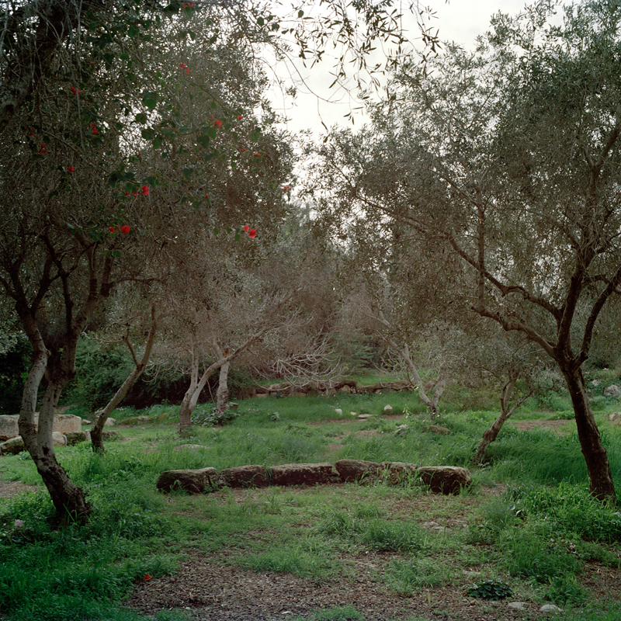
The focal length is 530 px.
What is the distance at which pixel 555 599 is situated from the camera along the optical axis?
513cm

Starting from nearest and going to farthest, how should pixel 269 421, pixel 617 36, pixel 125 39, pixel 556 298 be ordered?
1. pixel 125 39
2. pixel 617 36
3. pixel 556 298
4. pixel 269 421

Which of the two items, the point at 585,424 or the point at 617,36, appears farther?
the point at 585,424

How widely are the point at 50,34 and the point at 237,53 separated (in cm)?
240

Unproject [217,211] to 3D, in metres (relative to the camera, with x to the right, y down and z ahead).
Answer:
(-1.20, -1.28, 6.89)

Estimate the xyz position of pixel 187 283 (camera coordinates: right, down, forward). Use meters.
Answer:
(-1.55, -0.34, 6.68)

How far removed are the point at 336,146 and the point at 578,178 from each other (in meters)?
3.69

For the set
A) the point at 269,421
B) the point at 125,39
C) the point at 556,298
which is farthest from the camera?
the point at 269,421

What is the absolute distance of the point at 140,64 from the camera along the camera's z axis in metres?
4.61

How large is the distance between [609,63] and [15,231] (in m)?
7.37

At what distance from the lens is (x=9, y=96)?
425 cm

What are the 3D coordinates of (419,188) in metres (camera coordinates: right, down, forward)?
(1.46, -1.64, 7.12)

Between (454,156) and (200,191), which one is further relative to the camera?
(454,156)

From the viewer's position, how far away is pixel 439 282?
756 centimetres

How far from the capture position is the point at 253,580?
18.3 feet

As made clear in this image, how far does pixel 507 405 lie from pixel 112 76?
9780mm

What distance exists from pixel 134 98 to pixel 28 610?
442 centimetres

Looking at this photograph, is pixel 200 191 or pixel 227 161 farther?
pixel 227 161

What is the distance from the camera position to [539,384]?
1193cm

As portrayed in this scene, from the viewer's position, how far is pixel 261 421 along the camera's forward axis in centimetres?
1956

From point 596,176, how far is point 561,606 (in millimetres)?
4633

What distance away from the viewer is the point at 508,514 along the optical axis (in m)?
7.32

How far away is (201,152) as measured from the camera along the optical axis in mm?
6566
